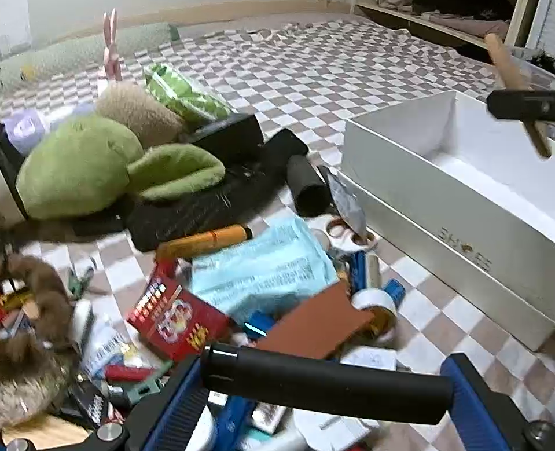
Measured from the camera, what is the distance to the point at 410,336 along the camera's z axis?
0.303 metres

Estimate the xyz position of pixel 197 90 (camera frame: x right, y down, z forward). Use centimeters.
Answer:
(-12.7, -21.0, 51.8)

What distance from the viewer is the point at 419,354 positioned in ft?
0.944

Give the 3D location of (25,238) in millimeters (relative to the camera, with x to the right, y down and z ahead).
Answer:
(-347, 7, 400)

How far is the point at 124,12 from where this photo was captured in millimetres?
999

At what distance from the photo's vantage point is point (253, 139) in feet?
1.505

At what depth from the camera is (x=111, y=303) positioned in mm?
330

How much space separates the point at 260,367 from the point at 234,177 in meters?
0.368

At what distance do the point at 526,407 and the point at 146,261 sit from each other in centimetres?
41.5

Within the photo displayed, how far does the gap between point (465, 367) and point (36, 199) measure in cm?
45.1

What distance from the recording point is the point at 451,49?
1061 millimetres

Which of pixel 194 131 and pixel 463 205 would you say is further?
pixel 194 131

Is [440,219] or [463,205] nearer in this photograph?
[463,205]

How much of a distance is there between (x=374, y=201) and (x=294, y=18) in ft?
3.910

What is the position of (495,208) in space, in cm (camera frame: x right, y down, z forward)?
(18.9, -1.9, 27.0)

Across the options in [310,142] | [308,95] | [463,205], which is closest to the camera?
[463,205]

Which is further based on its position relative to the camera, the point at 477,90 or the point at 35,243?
the point at 477,90

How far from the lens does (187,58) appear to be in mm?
920

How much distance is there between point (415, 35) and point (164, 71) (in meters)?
1.208

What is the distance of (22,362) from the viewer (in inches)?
8.22

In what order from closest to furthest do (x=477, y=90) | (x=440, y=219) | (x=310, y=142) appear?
(x=440, y=219) < (x=310, y=142) < (x=477, y=90)

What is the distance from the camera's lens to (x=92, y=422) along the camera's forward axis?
0.204 m

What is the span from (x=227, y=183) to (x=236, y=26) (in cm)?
98.0
